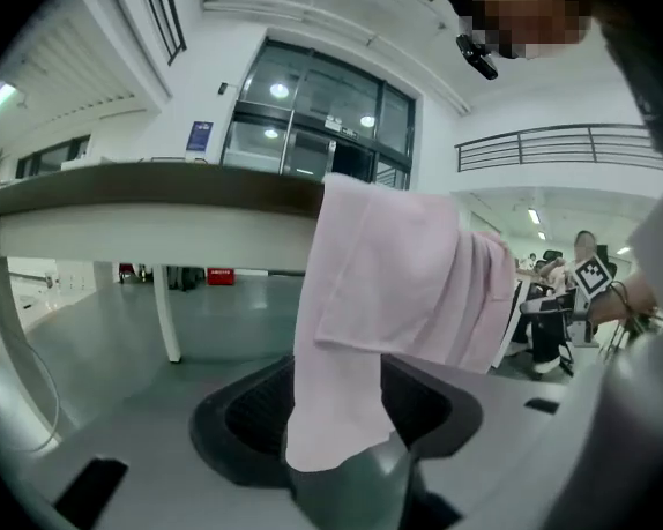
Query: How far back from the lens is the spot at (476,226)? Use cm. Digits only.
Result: 427.3
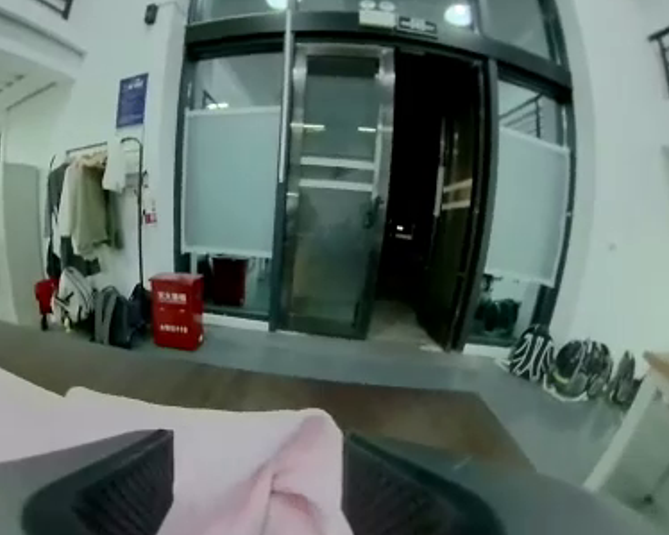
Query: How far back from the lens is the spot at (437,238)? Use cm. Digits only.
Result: 278.7
